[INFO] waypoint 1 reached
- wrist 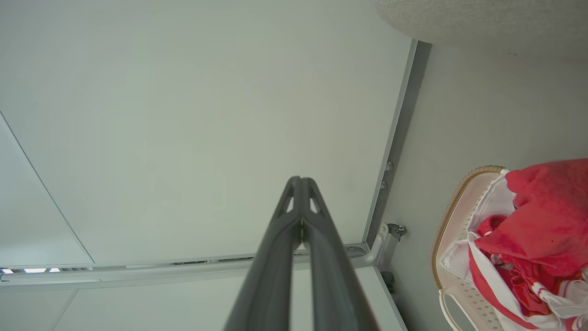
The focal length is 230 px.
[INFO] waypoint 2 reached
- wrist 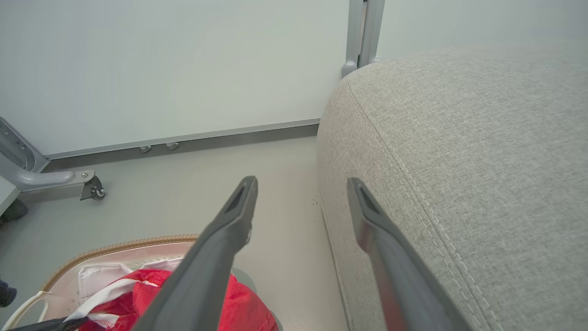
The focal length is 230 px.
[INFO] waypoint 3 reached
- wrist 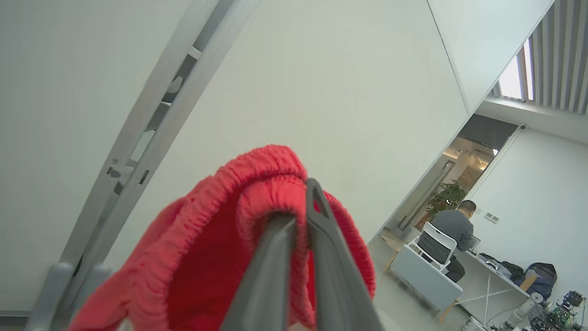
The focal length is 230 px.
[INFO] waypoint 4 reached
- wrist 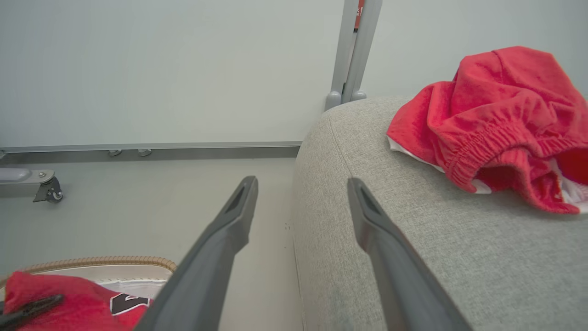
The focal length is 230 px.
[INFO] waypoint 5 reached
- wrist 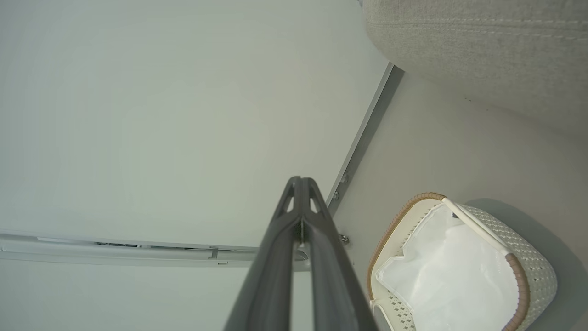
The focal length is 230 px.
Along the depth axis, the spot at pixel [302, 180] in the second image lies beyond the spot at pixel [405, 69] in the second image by 14.2in.
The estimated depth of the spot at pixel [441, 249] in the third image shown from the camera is 95.8in.
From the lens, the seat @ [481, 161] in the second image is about 6.2in away.
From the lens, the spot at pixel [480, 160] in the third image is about 133.9in away.
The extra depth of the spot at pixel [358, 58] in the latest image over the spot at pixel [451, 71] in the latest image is 15.0in.
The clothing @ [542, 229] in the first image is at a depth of 10.3in.
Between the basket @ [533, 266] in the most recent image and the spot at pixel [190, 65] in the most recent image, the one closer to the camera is the basket @ [533, 266] in the most recent image.
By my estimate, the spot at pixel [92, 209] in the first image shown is 30.9in from the camera.
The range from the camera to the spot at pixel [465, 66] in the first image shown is 21.5in.
